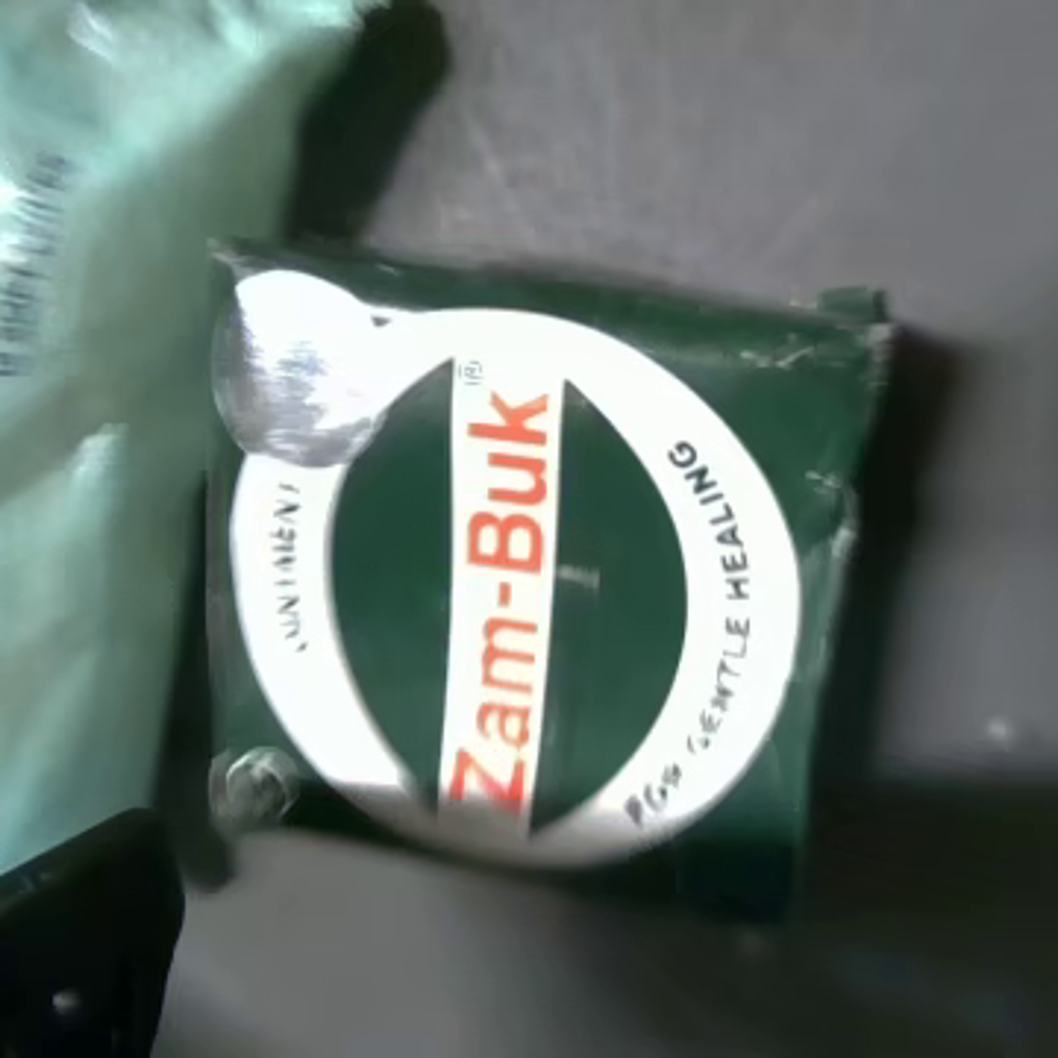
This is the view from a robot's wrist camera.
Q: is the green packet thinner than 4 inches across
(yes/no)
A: yes
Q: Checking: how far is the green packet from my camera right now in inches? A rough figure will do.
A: 3
